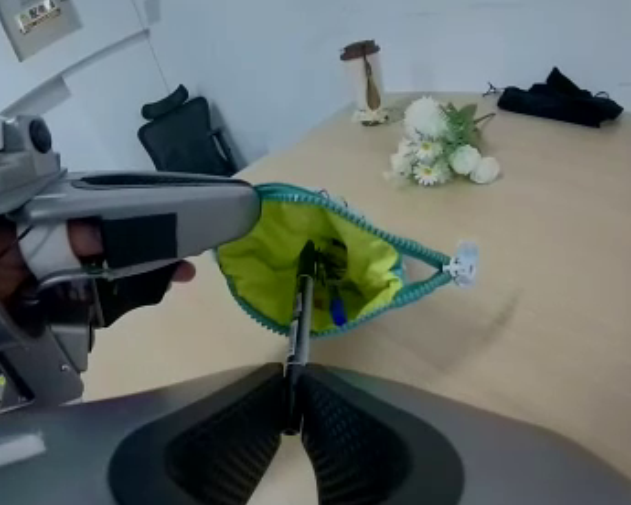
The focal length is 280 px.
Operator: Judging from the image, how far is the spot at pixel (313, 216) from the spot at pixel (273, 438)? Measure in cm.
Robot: approx 10.8 centimetres
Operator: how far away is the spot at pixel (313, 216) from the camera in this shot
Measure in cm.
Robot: The depth is 15.0 centimetres.
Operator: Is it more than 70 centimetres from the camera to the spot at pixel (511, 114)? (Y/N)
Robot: N
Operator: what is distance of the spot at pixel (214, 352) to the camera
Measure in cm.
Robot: 28.4 centimetres, roughly.
